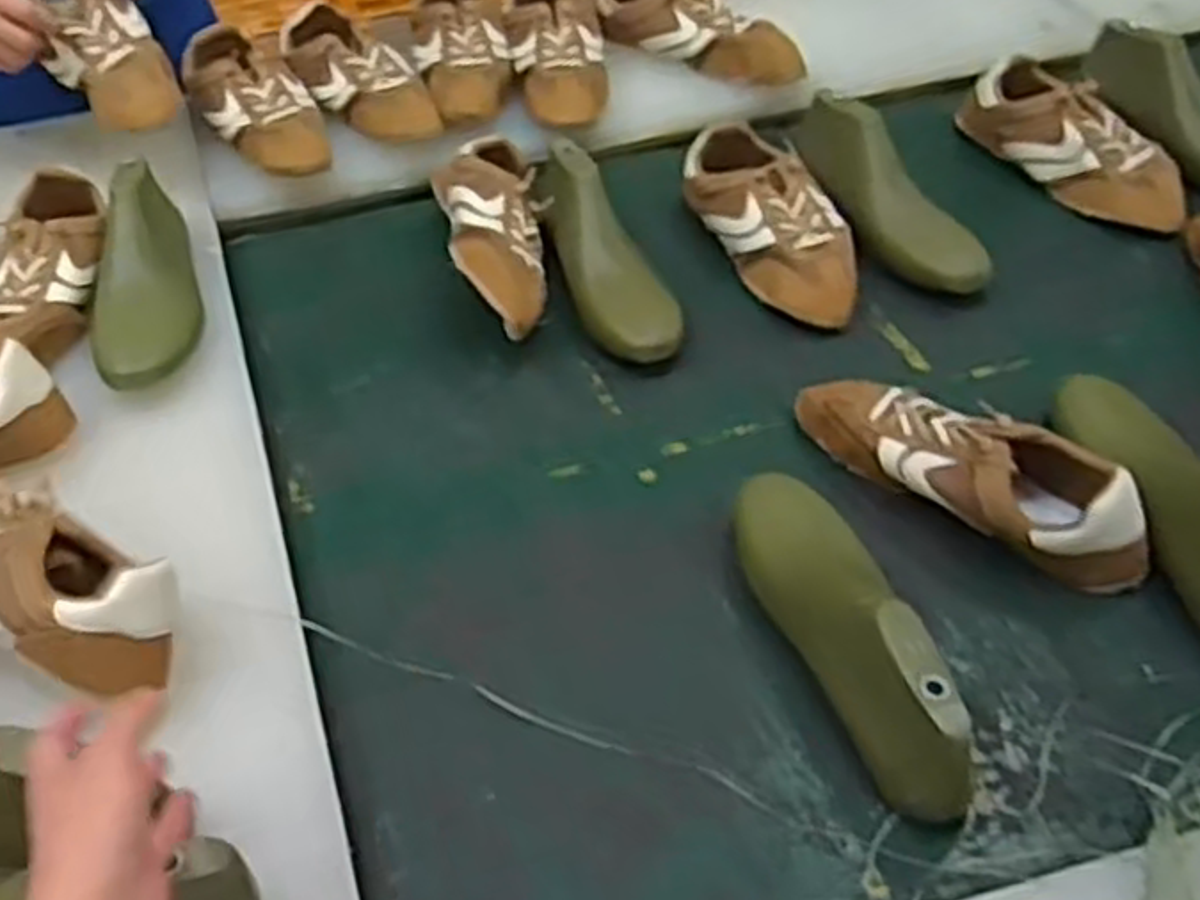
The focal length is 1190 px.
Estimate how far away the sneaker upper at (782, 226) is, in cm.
111.4
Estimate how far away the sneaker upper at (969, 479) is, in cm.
88.1
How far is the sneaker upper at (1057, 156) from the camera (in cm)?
120.0
